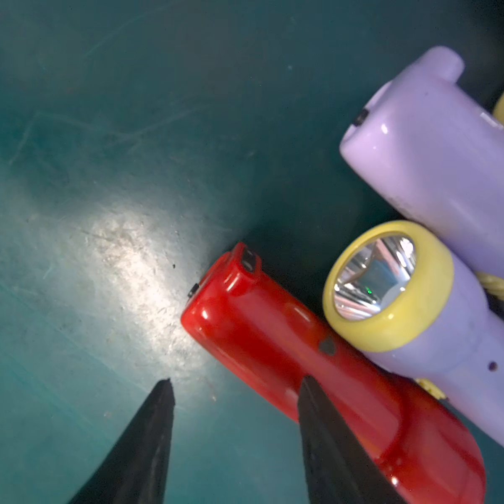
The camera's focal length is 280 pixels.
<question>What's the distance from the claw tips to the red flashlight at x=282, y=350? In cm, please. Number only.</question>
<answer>2.5</answer>
